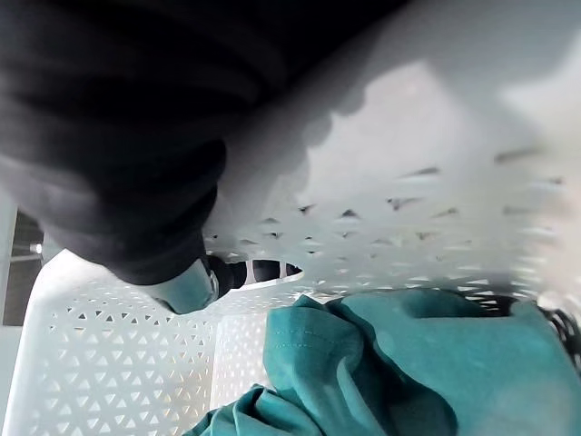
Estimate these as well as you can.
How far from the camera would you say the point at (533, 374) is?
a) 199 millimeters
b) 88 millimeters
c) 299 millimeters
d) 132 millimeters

b)

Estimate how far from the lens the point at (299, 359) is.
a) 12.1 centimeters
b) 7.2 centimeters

a)

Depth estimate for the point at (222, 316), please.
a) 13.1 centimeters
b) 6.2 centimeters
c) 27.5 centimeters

c)

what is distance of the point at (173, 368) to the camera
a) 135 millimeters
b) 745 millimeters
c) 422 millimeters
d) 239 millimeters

d)

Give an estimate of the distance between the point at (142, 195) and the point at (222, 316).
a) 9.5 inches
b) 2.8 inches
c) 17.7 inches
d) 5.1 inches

a)

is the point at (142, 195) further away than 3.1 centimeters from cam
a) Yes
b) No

a)

